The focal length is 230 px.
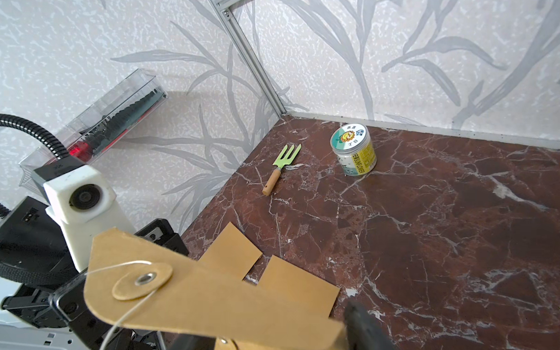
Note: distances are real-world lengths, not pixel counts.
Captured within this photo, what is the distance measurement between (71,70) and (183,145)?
311mm

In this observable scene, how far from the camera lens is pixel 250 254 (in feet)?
1.85

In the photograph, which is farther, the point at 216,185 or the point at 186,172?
the point at 216,185

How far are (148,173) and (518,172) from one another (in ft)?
2.87

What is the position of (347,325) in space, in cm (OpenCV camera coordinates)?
(2.6, 5.5, 9.1)

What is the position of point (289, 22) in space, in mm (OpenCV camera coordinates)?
(25, -371, 618)

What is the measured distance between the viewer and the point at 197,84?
0.75 meters

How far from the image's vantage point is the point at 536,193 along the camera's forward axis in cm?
36.5

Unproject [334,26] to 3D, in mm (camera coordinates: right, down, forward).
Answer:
(125, -320, 544)

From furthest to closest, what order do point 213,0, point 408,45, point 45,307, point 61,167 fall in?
point 213,0
point 408,45
point 45,307
point 61,167

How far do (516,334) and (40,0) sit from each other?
3.283 ft

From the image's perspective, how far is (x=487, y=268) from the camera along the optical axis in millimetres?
340

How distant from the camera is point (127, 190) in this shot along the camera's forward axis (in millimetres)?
699

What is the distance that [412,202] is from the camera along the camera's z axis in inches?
17.78

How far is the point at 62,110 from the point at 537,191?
3.183ft

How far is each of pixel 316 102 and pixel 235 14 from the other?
0.36 m

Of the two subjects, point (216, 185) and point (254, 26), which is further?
point (216, 185)

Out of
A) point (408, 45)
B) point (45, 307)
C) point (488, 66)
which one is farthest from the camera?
point (408, 45)

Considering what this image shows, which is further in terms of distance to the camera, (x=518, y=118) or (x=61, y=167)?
(x=518, y=118)

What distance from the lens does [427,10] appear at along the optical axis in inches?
16.09

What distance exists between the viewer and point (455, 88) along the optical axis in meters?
0.47

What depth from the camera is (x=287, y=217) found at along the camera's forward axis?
0.58 metres

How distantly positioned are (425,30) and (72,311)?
601 millimetres
